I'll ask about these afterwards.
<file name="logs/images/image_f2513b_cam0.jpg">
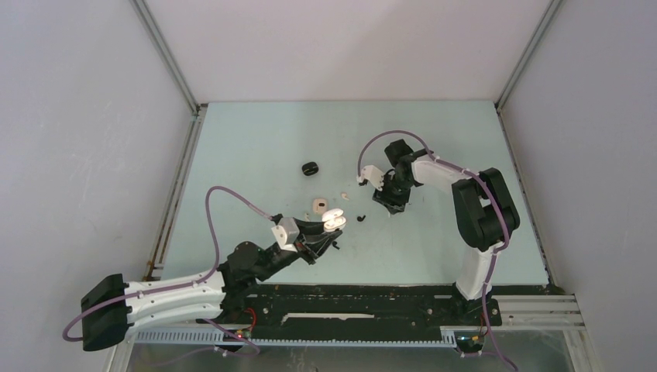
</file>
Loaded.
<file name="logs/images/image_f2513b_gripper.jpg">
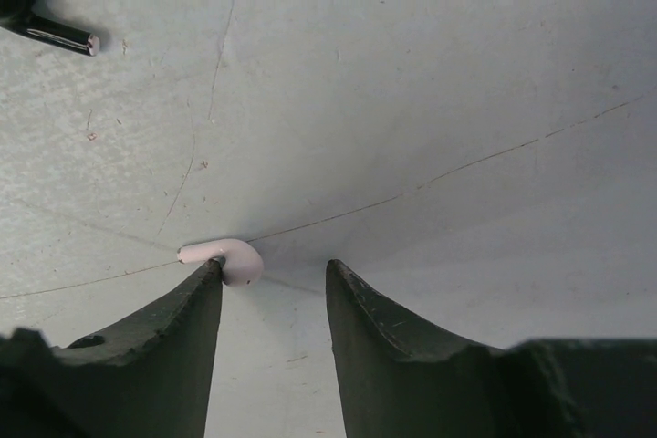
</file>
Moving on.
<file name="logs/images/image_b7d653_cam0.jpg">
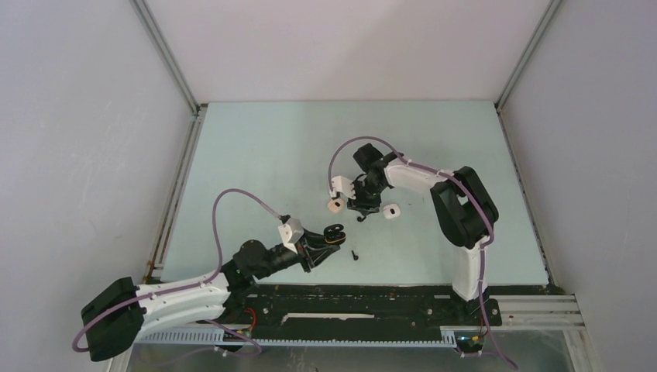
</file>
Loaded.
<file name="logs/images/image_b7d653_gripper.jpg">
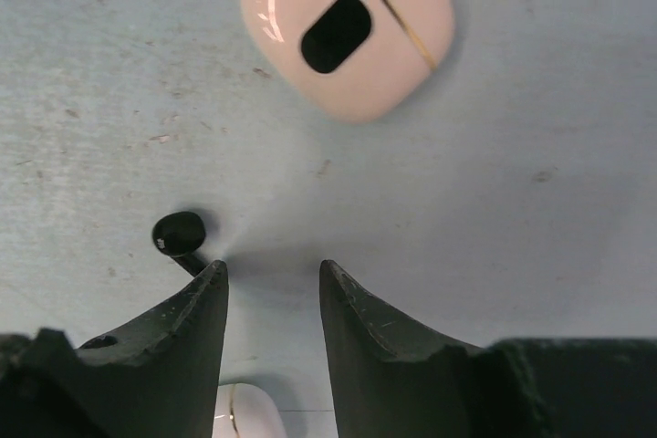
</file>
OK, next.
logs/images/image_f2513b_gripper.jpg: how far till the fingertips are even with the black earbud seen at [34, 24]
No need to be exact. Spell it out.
one inch

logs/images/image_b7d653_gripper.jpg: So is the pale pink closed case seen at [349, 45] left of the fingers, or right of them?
right

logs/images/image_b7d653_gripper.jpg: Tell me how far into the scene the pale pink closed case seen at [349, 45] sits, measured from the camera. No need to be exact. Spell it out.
four inches

